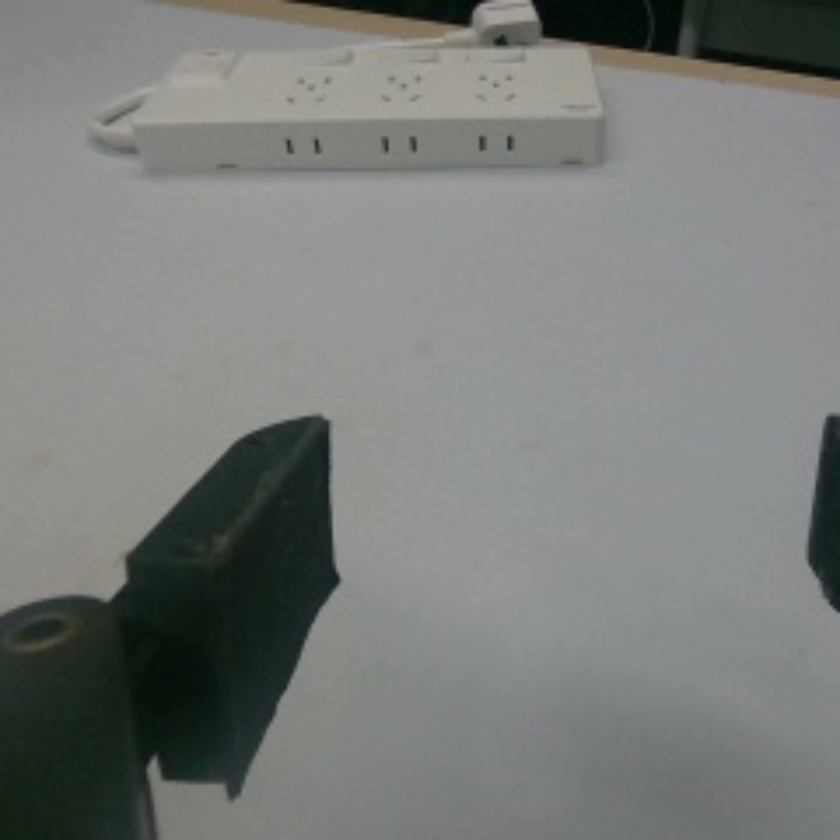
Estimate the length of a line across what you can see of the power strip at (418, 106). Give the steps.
Actual size ≈ 21.3 cm
Edges: (134, 110), (600, 105)
Apparent size = sqrt((600 - 134)^2 + (110 - 105)^2) = 466 px
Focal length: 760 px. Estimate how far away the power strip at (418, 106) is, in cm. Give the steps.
Distance from the camera = focal length * actual size / apparent size = 760 * 21.3 / 466 = 34.7 cm
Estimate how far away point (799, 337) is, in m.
0.26
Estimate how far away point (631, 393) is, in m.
0.24
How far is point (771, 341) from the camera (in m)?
0.26
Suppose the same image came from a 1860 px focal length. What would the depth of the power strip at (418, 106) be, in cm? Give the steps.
Distance from the camera = focal length * actual size / apparent size = 1860 * 21.3 / 466 = 85.0 cm
